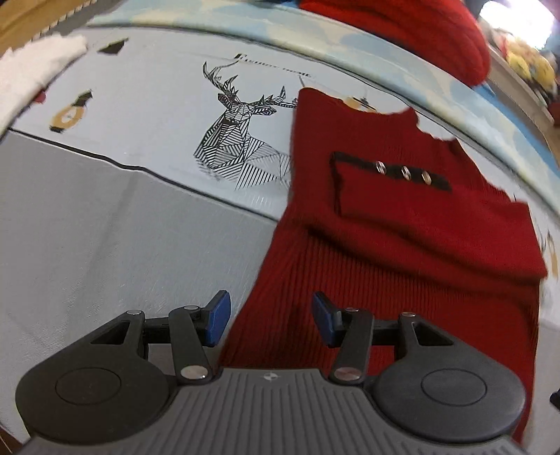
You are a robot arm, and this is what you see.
Question: Could you estimate how far the dark red knitted sweater at (402, 224) is from the camera? No need to be exact.
Answer: About 10 inches

Question: Length of the straight line joining the dark red knitted sweater at (402, 224) and the bed cover at (147, 116)? No need to be exact.
Answer: About 12 inches

Question: If you measured straight from the spot at (372, 204) to the spot at (139, 211) with a ruler, what would you get? No need to be exact.
Answer: About 9 inches

Question: What's the spatial distance between the spot at (207, 188) and the spot at (119, 228)? No need to be exact.
Answer: About 4 inches

